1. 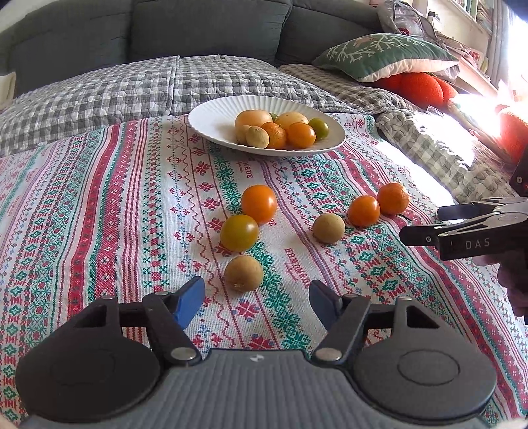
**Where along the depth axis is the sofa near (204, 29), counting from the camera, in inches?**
25.6 inches

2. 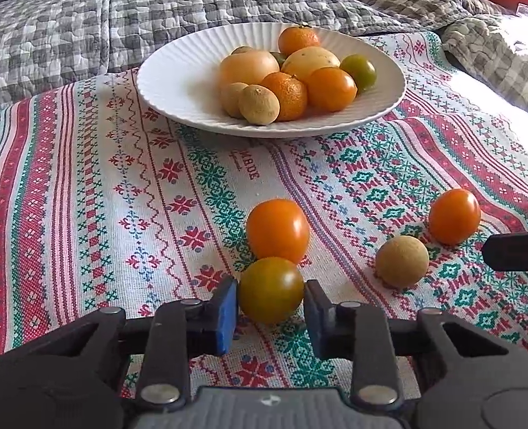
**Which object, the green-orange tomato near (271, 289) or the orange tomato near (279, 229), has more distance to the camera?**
the orange tomato

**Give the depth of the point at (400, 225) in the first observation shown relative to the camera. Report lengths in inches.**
9.1 inches

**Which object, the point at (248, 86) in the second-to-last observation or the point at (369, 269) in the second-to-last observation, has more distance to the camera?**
the point at (248, 86) in the second-to-last observation

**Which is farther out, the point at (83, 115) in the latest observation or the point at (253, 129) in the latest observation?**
the point at (83, 115) in the latest observation

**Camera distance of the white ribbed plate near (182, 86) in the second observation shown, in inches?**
11.0 inches

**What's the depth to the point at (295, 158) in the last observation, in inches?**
9.4 inches

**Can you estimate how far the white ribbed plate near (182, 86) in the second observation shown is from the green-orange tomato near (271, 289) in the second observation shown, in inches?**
7.9 inches

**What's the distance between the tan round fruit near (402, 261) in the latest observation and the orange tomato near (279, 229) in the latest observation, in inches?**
2.5 inches

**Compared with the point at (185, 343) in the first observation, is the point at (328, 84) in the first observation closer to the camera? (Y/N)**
N

